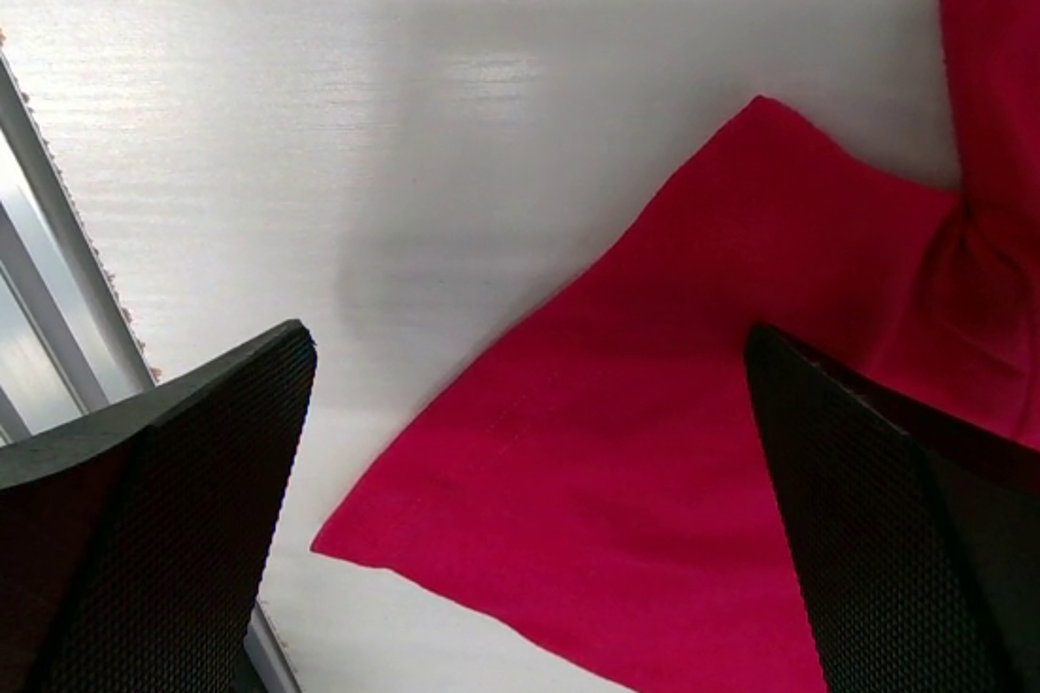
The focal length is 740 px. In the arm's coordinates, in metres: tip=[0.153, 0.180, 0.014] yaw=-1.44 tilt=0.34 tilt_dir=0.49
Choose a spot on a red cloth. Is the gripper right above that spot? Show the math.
Red cloth: at (689, 514)
Where the gripper would land: (530, 314)
Error right in the picture ≈ 0.040 m
Error up in the picture ≈ -0.057 m
Picture right, in the arm's axes = (cos(yaw), sin(yaw)) = (cos(-1.44), sin(-1.44)) = (0.130, -0.991)
Picture up, in the arm's axes = (-sin(yaw), cos(yaw)) = (0.991, 0.130)
Move = error right * picture right + error up * picture up = 0.040 * (0.130, -0.991) + (-0.057) * (0.991, 0.130) = (-0.051, -0.047) m
Goal = tip + move = (0.153, 0.180) + (-0.051, -0.047) = (0.102, 0.133) m
Length of the move = sqrt((-0.051)^2 + (-0.047)^2) = 0.069 m
Lined up (within 0.02 m)? 0.069 >= 0.02, so no
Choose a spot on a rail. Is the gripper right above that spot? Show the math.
Rail: at (8, 250)
Where the gripper would land: (530, 314)
Error right in the picture ≈ -0.119 m
Error up in the picture ≈ 0.005 m
Picture right, in the arm's axes = (cos(yaw), sin(yaw)) = (cos(-1.44), sin(-1.44)) = (0.130, -0.991)
Picture up, in the arm's axes = (-sin(yaw), cos(yaw)) = (0.991, 0.130)
Move = error right * picture right + error up * picture up = -0.119 * (0.130, -0.991) + 0.005 * (0.991, 0.130) = (-0.011, 0.119) m
Goal = tip + move = (0.153, 0.180) + (-0.011, 0.119) = (0.142, 0.299) m
Length of the move = sqrt((-0.011)^2 + 0.119^2) = 0.120 m
Lined up (within 0.02 m)? 0.120 >= 0.02, so no
